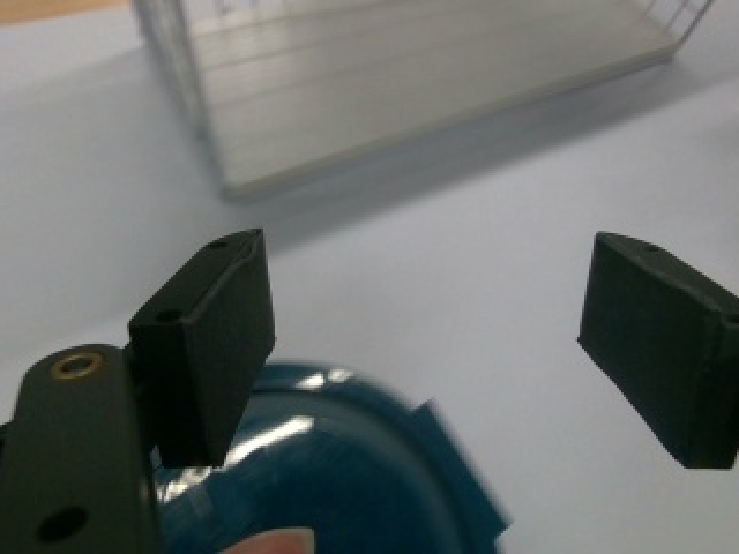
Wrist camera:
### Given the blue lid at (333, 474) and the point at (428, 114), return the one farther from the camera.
It's the point at (428, 114).

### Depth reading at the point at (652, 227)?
It's roughly 0.325 meters from the lens.

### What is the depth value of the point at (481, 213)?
Somewhere near 0.319 meters.

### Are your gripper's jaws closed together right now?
No, they're open.

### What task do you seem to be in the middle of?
Possibly handling kitchenware near a rack

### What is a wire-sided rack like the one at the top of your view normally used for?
It is normally used for holding or storing items.

